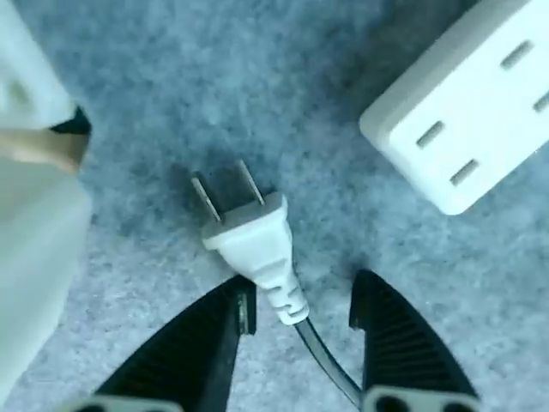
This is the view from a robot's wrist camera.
Weighing the white outlet socket at pixel (464, 128) against the point at (358, 193) for camera distance, the nearer is the white outlet socket at pixel (464, 128).
Of the loose white two-prong plug at pixel (248, 236) and the point at (315, 348), the one in front from the camera's view is the loose white two-prong plug at pixel (248, 236).
The straight-line distance between the point at (358, 193) and the loose white two-prong plug at pixel (248, 236) is 0.034 m.
The vector from the point at (514, 257) to the white outlet socket at pixel (464, 128) has a length of 0.058 m.
The point at (514, 257) lies at roughly 0.119 m from the camera.
From the point at (315, 348) to the point at (275, 109) it is 0.078 m.
